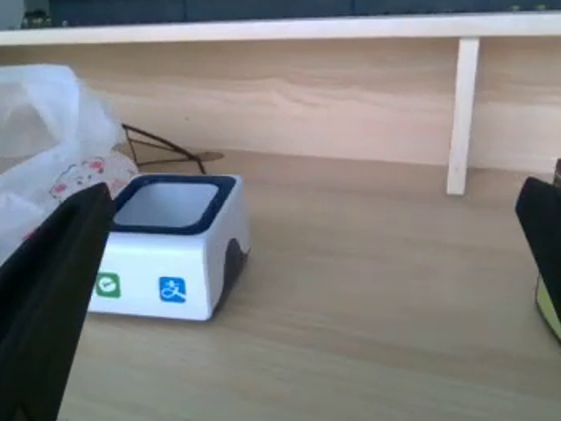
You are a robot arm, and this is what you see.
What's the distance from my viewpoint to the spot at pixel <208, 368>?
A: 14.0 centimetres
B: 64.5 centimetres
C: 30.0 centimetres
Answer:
C
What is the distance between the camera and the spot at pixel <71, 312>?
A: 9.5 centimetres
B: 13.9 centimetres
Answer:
A
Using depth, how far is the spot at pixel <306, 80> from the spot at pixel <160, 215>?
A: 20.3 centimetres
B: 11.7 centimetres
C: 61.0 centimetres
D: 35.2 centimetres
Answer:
D
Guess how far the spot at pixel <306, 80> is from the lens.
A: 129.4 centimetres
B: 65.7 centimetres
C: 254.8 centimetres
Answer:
B
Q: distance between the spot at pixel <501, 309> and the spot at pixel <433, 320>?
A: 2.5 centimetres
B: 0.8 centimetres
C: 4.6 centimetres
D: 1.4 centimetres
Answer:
C
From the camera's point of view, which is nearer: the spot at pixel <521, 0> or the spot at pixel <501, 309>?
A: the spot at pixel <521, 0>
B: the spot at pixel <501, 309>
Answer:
B
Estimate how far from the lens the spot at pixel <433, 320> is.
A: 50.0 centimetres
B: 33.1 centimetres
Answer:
B
